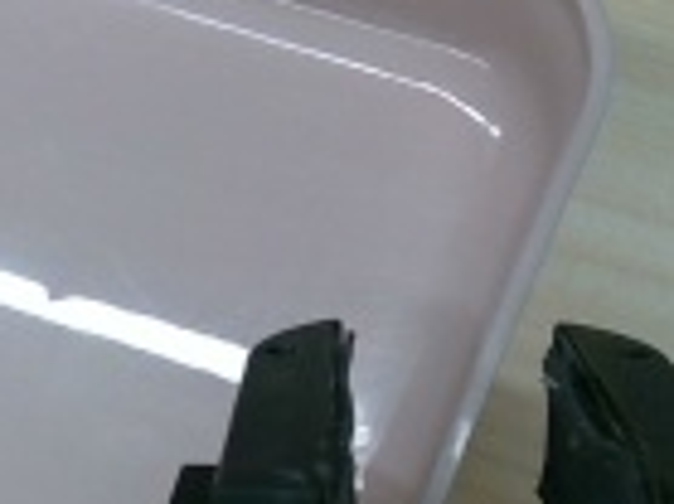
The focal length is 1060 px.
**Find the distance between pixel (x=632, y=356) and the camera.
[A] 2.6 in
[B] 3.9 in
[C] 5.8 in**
B

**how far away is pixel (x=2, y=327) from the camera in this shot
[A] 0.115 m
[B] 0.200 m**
B

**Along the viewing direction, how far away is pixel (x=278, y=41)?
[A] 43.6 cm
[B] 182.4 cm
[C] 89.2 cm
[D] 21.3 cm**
D

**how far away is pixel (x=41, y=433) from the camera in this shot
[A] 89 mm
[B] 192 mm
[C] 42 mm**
B

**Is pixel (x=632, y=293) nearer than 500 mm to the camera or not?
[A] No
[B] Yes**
B

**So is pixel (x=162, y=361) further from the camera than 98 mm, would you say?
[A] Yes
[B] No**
A

